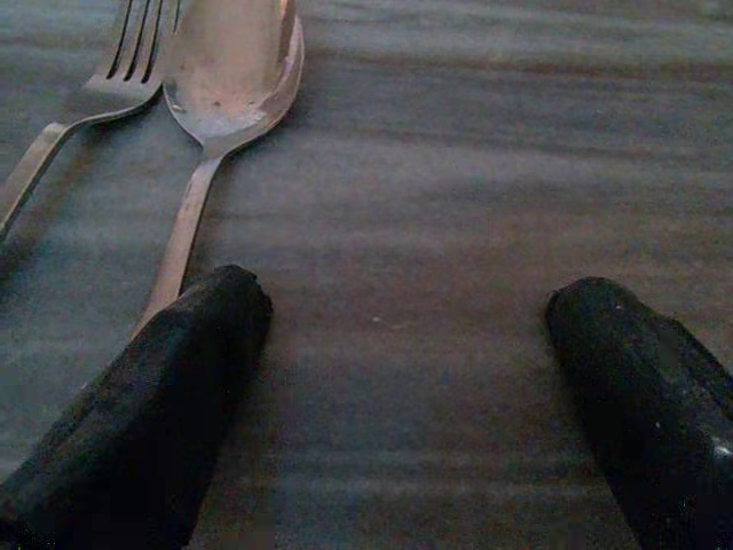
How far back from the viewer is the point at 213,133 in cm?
12.2

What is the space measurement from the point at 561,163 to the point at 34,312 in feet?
0.418

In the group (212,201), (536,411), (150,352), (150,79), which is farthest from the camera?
(150,79)

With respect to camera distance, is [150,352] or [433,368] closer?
[150,352]

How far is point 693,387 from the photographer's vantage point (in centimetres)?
6.2

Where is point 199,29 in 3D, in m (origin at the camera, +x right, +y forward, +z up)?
(-0.046, 0.130, 0.066)

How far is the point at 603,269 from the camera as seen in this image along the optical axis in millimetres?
103

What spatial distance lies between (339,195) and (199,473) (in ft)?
0.224

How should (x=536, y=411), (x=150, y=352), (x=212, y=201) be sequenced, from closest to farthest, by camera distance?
(x=150, y=352) → (x=536, y=411) → (x=212, y=201)

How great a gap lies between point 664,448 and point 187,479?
6.6 centimetres

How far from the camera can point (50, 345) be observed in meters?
0.094

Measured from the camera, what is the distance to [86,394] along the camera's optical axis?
0.198ft

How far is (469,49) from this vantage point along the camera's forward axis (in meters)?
0.144

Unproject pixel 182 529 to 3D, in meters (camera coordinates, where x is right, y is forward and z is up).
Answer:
(-0.026, 0.066, -0.038)

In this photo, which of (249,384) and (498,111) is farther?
(498,111)

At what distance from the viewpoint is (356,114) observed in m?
0.129

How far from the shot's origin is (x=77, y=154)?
4.80 inches

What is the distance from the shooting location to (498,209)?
0.112 metres

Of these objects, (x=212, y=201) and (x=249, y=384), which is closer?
(x=249, y=384)

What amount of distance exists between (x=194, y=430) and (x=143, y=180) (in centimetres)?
7.3

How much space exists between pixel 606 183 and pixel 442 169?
41 millimetres

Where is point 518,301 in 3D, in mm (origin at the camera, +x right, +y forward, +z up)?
(34, 100, -8)
